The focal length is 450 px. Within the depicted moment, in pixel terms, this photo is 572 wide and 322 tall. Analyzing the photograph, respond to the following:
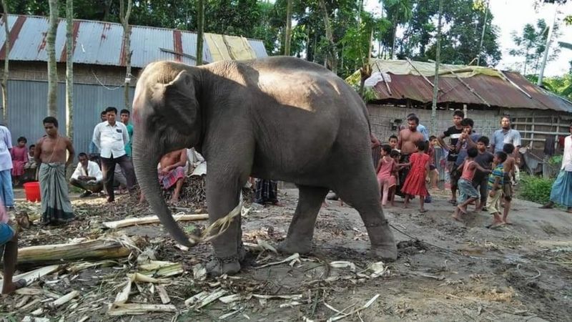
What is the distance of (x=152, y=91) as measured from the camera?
3.94 metres

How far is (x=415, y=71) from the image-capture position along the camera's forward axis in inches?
733

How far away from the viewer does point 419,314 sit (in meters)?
3.44

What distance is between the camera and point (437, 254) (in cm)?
539

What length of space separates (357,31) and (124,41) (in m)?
6.86

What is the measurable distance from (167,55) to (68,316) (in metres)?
12.0

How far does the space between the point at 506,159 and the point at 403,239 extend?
2904 millimetres

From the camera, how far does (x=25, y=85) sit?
13078 millimetres

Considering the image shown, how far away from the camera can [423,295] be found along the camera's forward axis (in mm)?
3844

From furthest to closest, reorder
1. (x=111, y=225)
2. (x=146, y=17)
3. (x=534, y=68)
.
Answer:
(x=534, y=68) → (x=146, y=17) → (x=111, y=225)

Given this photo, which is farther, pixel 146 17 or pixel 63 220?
pixel 146 17

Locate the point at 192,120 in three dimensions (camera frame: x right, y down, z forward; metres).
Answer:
(-0.85, -0.37, 4.05)

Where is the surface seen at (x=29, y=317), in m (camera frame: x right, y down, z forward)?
(-2.05, 1.25, 3.57)

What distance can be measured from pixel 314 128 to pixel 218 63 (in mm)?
1190

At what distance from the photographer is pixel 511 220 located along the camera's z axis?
322 inches

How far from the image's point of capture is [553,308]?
3.87m

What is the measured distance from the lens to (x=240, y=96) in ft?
13.9

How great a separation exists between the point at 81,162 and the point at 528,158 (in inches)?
663

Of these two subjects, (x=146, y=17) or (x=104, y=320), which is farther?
(x=146, y=17)

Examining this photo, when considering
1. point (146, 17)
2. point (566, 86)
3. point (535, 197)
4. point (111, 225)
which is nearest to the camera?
point (111, 225)

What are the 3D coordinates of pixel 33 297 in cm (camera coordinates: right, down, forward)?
(-223, 120, 393)

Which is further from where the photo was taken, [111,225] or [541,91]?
[541,91]

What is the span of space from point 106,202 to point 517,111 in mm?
16479
